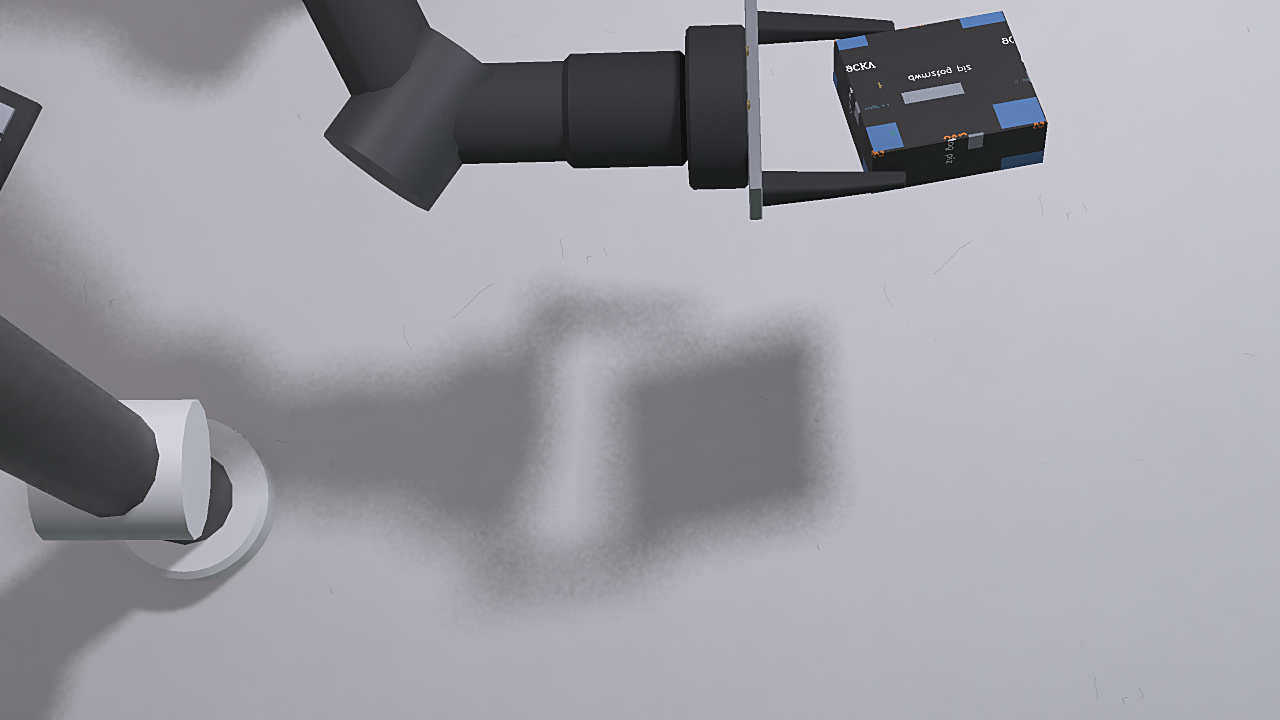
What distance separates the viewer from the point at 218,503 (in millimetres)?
1322

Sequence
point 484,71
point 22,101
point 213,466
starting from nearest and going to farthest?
point 484,71, point 213,466, point 22,101

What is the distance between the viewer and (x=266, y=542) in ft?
4.556

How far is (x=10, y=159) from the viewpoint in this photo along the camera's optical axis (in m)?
1.415

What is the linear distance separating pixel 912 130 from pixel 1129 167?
1.115ft

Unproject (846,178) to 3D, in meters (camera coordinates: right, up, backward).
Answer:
(0.094, 0.083, -1.105)

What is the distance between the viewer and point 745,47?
3.648 ft

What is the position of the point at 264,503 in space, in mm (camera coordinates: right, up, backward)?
(-210, -80, -1359)

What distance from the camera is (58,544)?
139.2 centimetres

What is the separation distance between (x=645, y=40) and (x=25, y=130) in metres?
0.366

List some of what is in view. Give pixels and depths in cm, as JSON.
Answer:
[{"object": "box", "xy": [940, 100], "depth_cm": 111.6}]

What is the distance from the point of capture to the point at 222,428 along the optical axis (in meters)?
1.365

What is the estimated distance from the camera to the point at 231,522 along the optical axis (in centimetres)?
135.6

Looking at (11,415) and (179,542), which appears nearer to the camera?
(11,415)

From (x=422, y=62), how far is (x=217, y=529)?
356 millimetres

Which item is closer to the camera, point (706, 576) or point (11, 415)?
point (11, 415)

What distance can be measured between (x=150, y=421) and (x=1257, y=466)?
62.2cm

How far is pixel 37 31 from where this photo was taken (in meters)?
1.437
